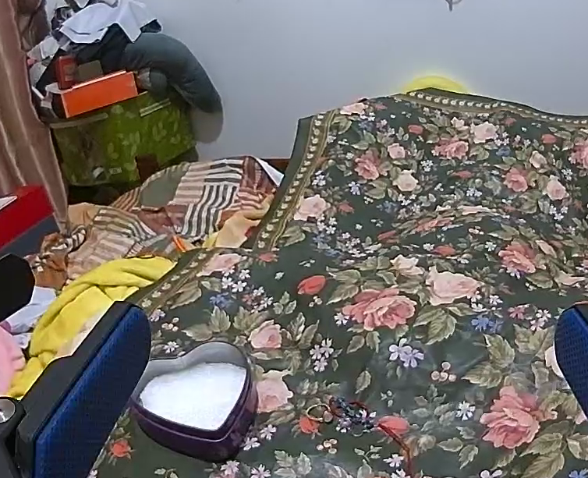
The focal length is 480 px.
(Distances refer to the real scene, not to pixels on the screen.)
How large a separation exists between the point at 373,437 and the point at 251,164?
0.99 metres

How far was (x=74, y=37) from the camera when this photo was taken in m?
1.56

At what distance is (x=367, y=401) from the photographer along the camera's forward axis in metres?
0.36

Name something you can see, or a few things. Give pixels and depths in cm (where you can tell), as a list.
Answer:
- purple heart-shaped tin [200,400]: 35.2 cm
- yellow blanket [107,291]
- floral cloth [481,205]

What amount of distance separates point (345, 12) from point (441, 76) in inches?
16.01

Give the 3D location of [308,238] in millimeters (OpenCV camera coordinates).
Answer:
(21, -1, 708)

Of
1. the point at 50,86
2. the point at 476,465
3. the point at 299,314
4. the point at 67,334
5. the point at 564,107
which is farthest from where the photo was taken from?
the point at 50,86

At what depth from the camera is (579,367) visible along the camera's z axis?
9.4 centimetres

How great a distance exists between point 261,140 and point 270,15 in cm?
51.4

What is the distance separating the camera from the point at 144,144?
171.8cm

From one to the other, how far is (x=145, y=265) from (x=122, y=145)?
1.10 meters

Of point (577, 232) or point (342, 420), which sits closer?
point (342, 420)

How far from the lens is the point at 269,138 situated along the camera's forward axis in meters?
1.92

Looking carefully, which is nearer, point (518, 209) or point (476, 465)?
point (476, 465)

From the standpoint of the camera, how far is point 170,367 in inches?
15.00

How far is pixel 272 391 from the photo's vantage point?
0.39 metres

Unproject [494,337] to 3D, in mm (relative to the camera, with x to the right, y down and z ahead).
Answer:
(159, 83, 362)

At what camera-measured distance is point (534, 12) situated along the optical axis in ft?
4.20
